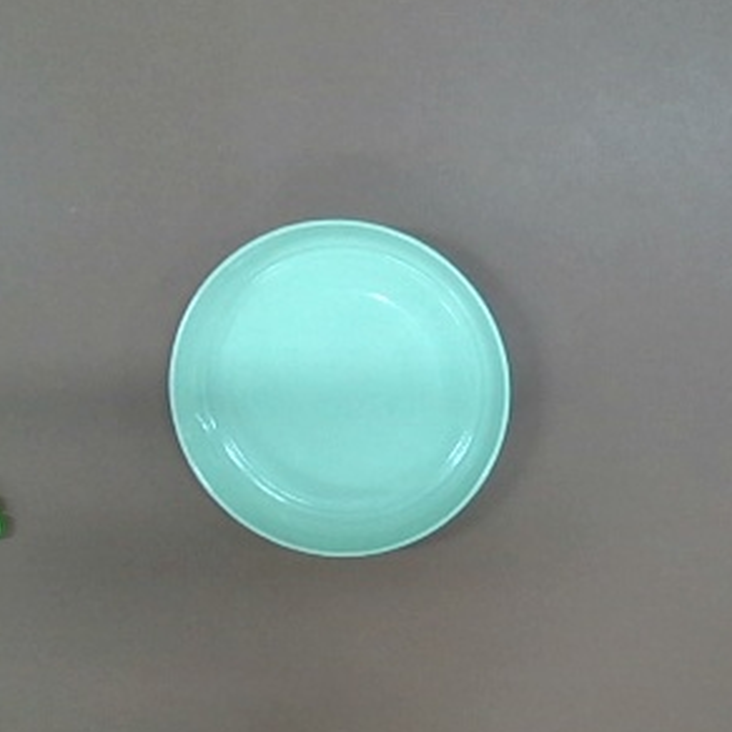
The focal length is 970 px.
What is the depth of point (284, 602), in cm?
61.5
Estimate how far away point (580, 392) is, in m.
0.588
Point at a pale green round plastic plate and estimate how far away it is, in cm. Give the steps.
Location: (337, 377)
Opposite edges: (169, 388), (507, 388)
Span in pixels = 507 - 169 = 338 px
Actual span ~ 19.7 cm
Depth = focal length * actual span / span in pixels = 970 * 19.7 / 338 = 56.5 cm
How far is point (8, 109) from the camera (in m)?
0.562
